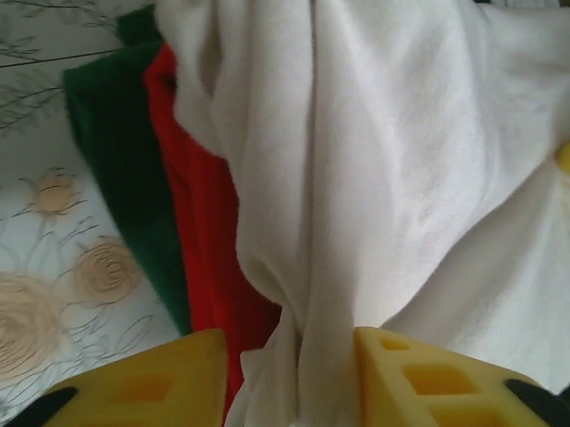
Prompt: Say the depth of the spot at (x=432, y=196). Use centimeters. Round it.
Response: 11 centimeters

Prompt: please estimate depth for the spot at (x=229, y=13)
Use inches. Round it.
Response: 3 inches

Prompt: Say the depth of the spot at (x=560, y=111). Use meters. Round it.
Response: 0.19 meters

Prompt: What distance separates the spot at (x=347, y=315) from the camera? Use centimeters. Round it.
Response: 8 centimeters

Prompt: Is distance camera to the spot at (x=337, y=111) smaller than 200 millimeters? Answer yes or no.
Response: yes

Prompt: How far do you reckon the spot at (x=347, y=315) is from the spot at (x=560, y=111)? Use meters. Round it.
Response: 0.19 meters

